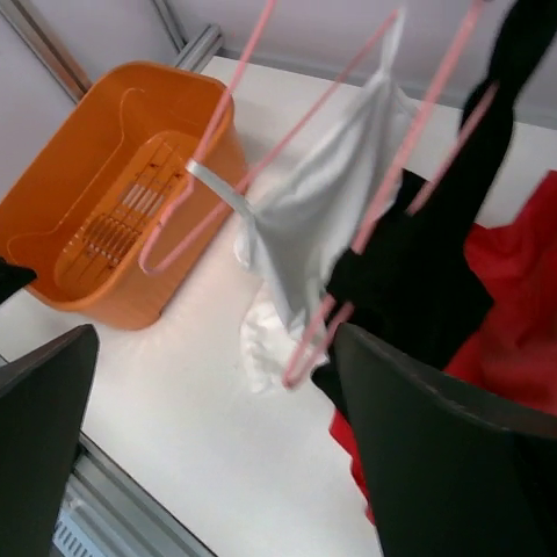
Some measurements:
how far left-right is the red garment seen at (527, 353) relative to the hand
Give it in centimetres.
right by 26.4 cm
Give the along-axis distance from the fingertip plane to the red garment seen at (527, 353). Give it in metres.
approx. 0.116 m
